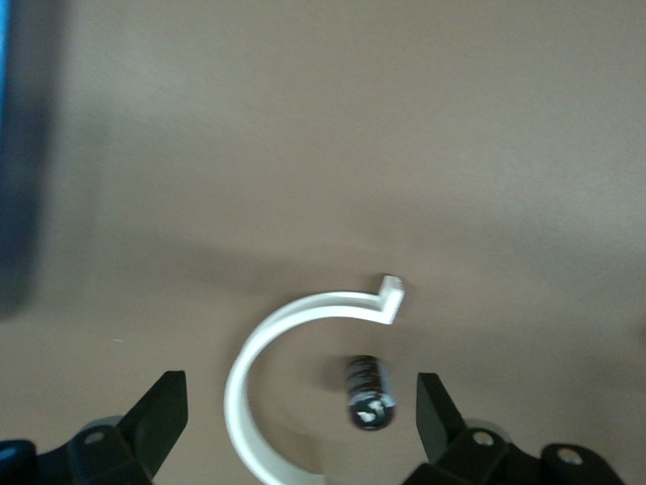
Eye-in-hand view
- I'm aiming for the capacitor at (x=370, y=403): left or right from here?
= right
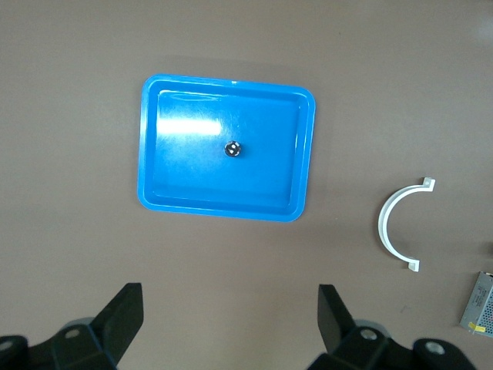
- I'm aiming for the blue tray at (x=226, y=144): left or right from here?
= left
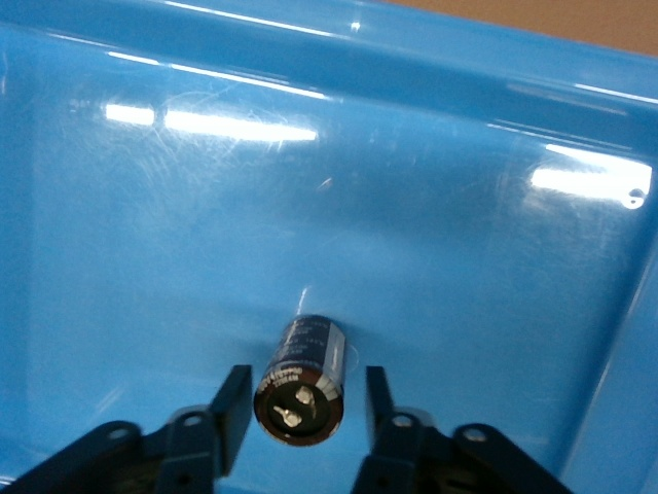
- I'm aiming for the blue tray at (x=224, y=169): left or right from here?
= left
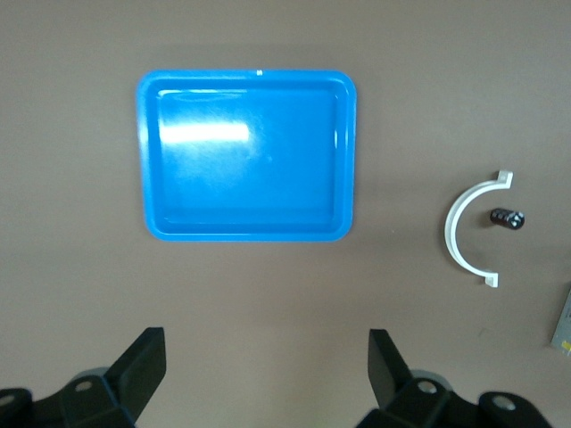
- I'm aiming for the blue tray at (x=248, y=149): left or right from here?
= left
